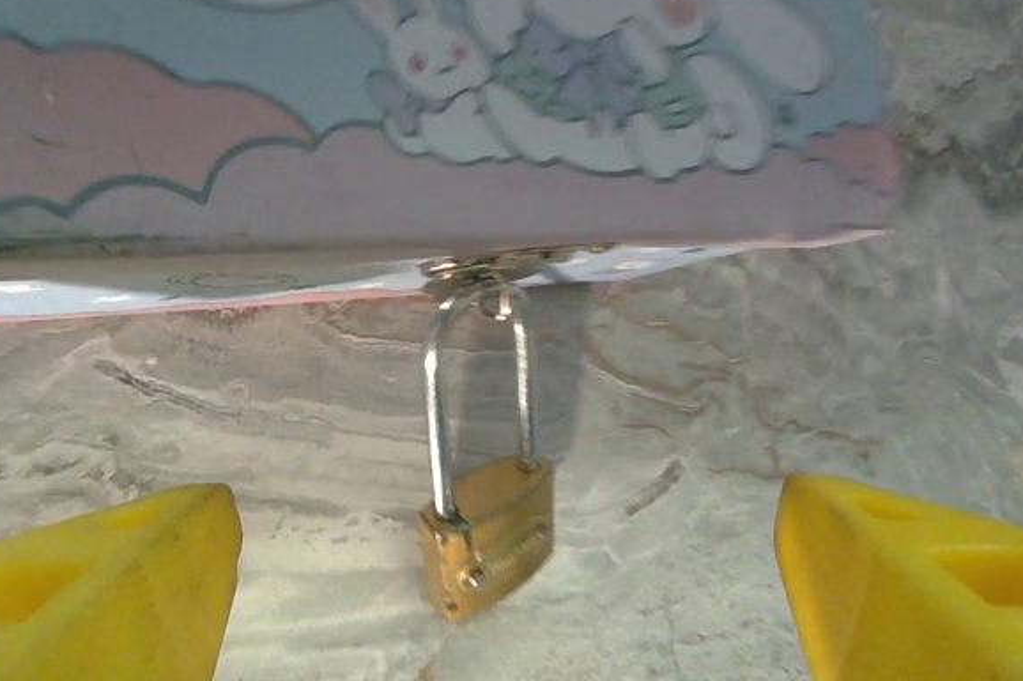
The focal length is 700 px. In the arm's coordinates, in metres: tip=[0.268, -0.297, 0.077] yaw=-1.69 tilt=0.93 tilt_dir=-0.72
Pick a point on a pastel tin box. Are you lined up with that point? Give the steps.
Pastel tin box: at (234, 66)
Where the gripper would land if lowered straight down: (314, 488)
Gap right in the image ~ -0.043 m
Gap up in the image ~ 0.047 m
Image right, in the arm's axes = (cos(yaw), sin(yaw)) = (cos(-1.69), sin(-1.69)) = (-0.119, -0.993)
Image up, in the arm's axes = (-sin(yaw), cos(yaw)) = (0.993, -0.119)
Move = gap right * image right + gap up * image up = -0.043 * (-0.119, -0.993) + 0.047 * (0.993, -0.119) = (0.052, 0.037) m
Goal = tip + move = (0.268, -0.297) + (0.052, 0.037) = (0.320, -0.260) m
Length of the move = sqrt(0.052**2 + 0.037**2) = 0.064 m
Lined up (within 0.02 m)? 0.064 >= 0.02, so no
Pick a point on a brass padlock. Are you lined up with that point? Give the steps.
Brass padlock: at (487, 520)
Where the gripper would land if lowered straight down: (314, 488)
Gap right in the image ~ 0.026 m
Gap up in the image ~ -0.005 m
Image right, in the arm's axes = (cos(yaw), sin(yaw)) = (cos(-1.69), sin(-1.69)) = (-0.119, -0.993)
Image up, in the arm's axes = (-sin(yaw), cos(yaw)) = (0.993, -0.119)
Move = gap right * image right + gap up * image up = 0.026 * (-0.119, -0.993) + (-0.005) * (0.993, -0.119) = (-0.008, -0.025) m
Goal = tip + move = (0.268, -0.297) + (-0.008, -0.025) = (0.260, -0.322) m
Length of the move = sqrt((-0.008)**2 + (-0.025)**2) = 0.026 m
Lined up (within 0.02 m)? 0.026 >= 0.02, so no
